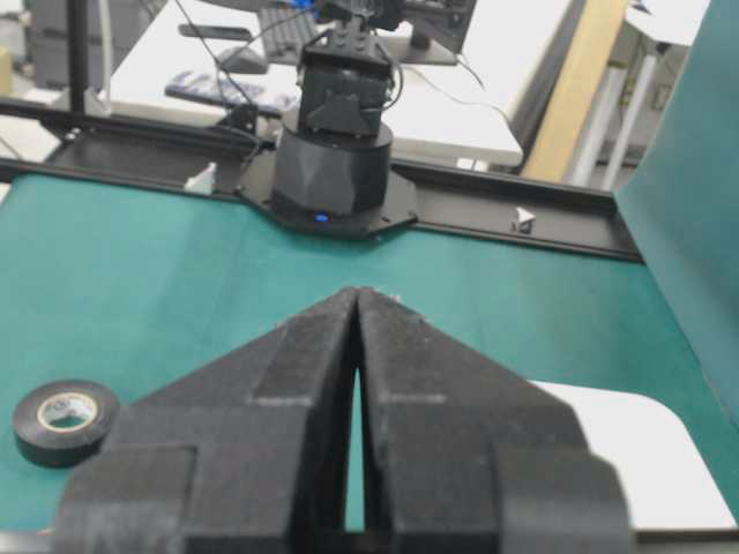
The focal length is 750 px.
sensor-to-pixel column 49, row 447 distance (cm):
46
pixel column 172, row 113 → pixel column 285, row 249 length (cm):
50
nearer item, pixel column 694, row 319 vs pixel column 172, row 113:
pixel column 694, row 319
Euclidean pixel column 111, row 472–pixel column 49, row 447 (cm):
43
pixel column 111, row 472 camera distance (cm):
8
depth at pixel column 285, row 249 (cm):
75
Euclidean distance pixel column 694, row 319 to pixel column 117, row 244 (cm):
55
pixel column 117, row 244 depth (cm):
70
